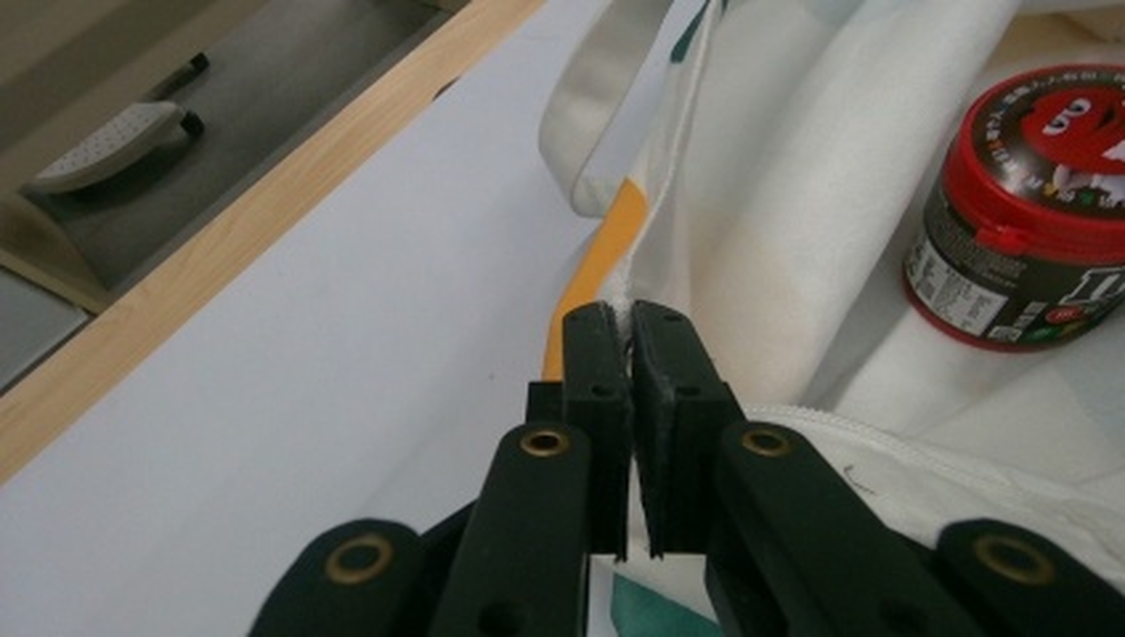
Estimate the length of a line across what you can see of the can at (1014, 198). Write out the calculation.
Physical size ≈ 8.9 cm
Opposite edges: (1014, 78), (1014, 349)
Apparent size = 349 - 78 = 271 px
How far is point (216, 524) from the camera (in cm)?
25.4
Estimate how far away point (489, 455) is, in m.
0.238
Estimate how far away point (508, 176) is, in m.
0.320
